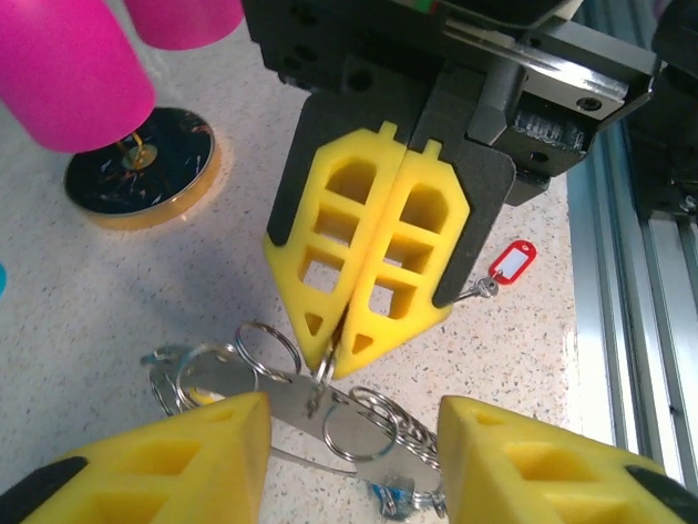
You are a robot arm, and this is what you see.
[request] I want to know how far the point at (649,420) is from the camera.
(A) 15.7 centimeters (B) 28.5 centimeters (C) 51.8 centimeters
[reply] B
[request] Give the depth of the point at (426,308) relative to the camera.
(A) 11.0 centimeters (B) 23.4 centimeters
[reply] A
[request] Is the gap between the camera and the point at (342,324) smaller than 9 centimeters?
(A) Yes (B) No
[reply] B
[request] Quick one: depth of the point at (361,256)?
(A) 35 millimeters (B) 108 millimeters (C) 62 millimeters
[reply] B
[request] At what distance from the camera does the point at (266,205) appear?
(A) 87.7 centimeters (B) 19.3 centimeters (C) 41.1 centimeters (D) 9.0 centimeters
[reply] C
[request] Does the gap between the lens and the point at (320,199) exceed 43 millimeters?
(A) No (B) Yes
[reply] B
